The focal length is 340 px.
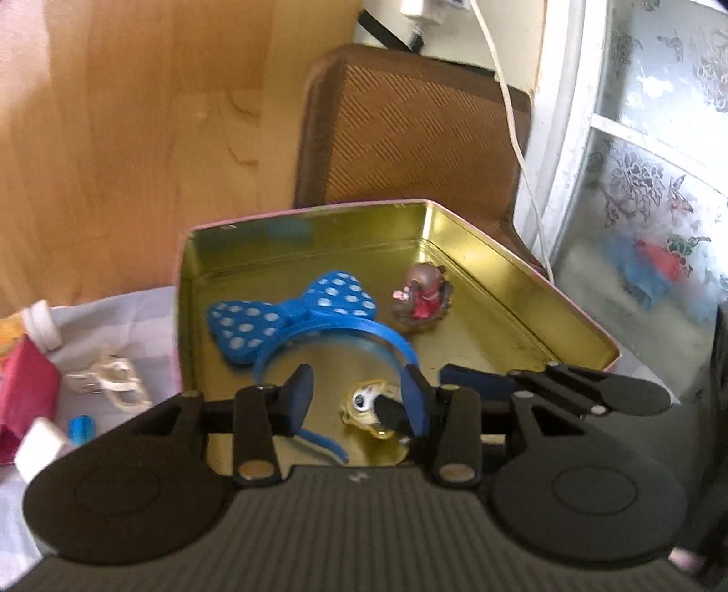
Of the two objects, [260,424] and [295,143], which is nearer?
[260,424]

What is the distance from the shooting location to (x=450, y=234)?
394 mm

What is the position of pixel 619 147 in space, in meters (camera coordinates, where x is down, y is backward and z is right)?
(-0.220, -0.356, 0.384)

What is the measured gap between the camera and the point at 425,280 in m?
0.285

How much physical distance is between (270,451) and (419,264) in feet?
0.793

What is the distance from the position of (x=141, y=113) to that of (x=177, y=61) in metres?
0.056

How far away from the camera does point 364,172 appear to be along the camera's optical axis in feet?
1.181

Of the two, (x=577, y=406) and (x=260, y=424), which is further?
(x=577, y=406)

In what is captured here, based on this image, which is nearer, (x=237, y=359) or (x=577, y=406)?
(x=577, y=406)

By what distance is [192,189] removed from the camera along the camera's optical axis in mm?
300

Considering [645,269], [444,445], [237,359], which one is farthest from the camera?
[645,269]

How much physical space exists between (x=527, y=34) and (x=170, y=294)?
0.603m

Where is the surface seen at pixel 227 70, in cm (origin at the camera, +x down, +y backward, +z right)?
(-20.4, -24.1, -12.0)

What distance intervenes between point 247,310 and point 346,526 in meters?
0.264

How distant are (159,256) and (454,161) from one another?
1.217 feet

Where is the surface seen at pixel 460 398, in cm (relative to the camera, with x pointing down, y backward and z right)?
(3.1, -9.4, 3.0)

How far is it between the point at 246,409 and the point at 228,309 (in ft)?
0.726

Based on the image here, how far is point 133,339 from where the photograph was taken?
25.9cm

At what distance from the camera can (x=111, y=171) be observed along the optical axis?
0.240 meters

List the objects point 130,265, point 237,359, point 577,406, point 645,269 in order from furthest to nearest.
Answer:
point 645,269 → point 130,265 → point 237,359 → point 577,406

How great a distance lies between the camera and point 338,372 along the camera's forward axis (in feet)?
0.871

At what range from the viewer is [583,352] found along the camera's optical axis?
0.803 feet

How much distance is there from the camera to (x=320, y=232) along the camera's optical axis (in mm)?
372
